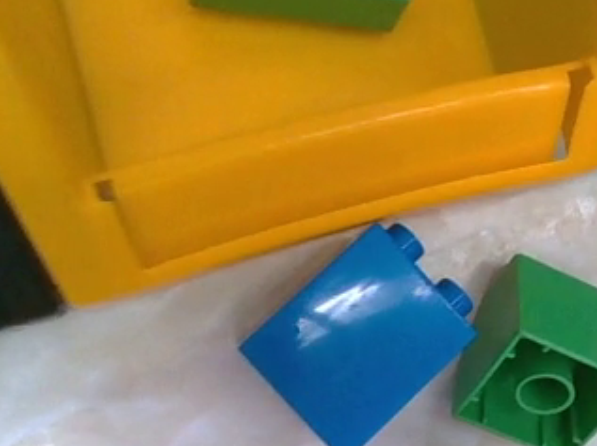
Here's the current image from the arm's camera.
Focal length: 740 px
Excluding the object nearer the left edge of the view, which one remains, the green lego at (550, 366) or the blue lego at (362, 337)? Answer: the green lego
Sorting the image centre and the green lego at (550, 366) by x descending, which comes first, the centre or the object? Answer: the object
